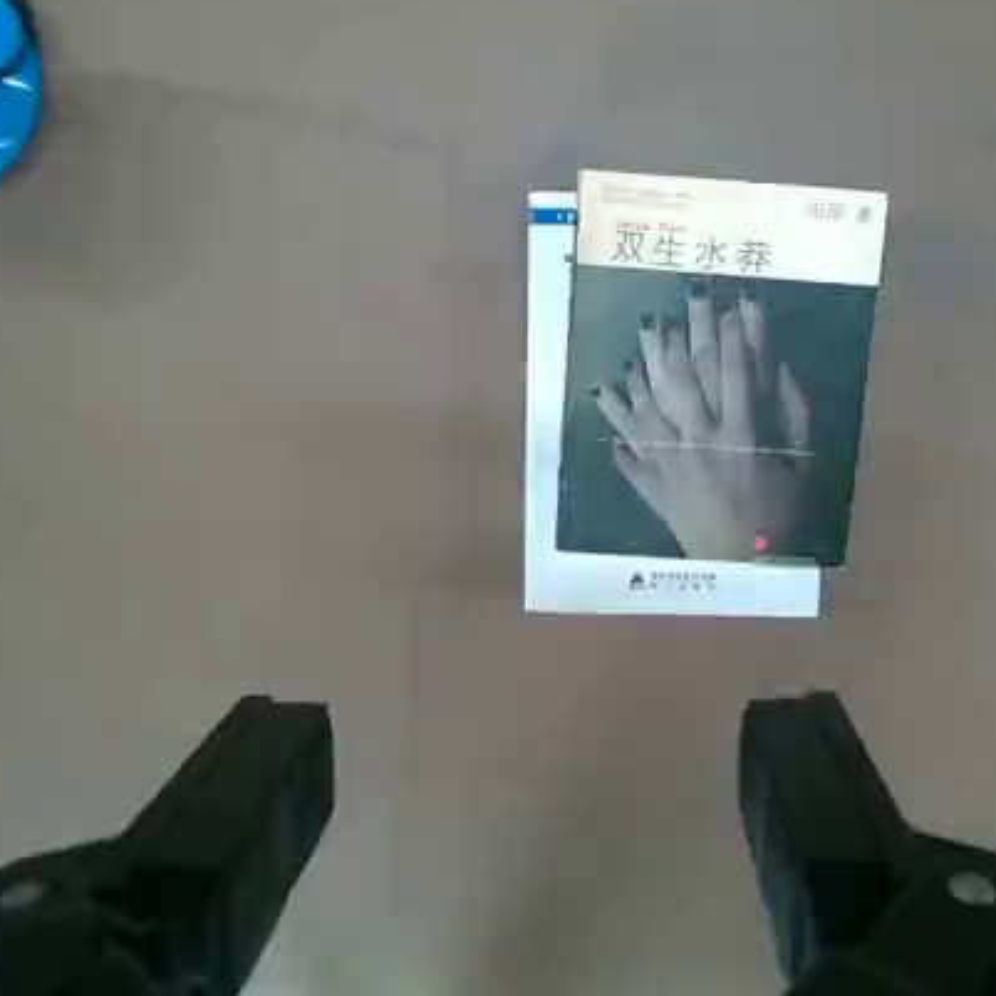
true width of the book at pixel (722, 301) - 17 cm
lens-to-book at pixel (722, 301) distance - 52 cm
